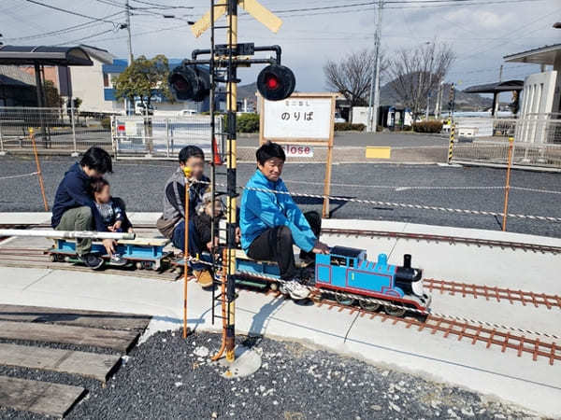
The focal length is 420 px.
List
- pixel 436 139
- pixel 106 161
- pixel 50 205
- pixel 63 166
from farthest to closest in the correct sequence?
pixel 436 139 → pixel 63 166 → pixel 50 205 → pixel 106 161

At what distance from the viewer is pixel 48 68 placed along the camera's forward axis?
2231 inches

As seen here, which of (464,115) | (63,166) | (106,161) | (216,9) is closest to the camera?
(216,9)

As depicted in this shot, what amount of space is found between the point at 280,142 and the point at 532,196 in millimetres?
7248

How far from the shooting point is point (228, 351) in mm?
3529

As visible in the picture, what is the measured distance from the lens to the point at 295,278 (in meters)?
4.81

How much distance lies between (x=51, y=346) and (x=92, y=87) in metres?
61.1

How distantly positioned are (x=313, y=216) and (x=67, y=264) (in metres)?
3.29

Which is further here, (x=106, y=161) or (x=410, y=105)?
(x=410, y=105)

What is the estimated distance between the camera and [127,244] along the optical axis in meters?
5.32

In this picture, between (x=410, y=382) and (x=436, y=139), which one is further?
(x=436, y=139)

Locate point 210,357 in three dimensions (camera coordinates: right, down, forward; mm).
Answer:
(-597, 1269, 3623)

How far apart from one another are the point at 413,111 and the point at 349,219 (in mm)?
50545

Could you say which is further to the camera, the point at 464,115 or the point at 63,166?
the point at 464,115

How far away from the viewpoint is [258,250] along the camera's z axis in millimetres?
4523

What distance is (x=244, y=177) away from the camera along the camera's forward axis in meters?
13.6

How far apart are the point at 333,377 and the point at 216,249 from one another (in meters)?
1.81

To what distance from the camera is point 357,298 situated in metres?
4.41

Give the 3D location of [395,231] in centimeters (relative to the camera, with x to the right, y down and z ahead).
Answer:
(196, 38, 723)

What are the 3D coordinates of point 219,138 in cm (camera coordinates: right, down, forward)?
(-265, -309, 1830)

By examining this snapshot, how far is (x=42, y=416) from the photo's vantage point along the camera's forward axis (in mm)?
2916

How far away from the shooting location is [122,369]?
3.47m

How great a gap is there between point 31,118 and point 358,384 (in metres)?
20.0
